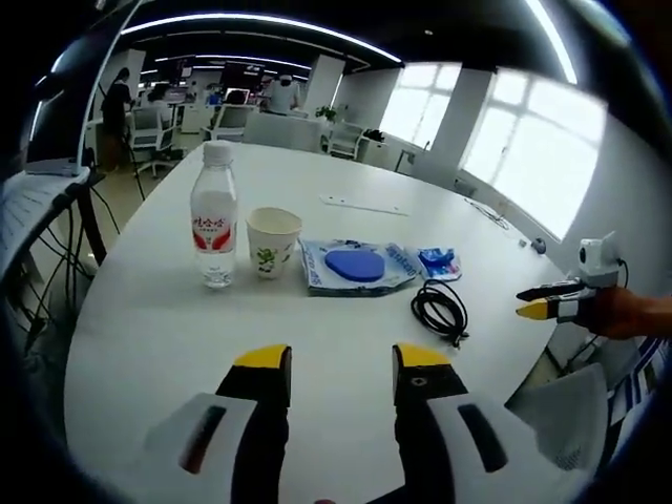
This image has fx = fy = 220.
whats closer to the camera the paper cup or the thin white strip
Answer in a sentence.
The paper cup is in front.
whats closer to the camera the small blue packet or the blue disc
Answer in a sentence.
The blue disc is in front.
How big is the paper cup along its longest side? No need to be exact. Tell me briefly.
around 93mm
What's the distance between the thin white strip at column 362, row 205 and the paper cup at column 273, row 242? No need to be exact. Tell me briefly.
Estimated: 415mm.
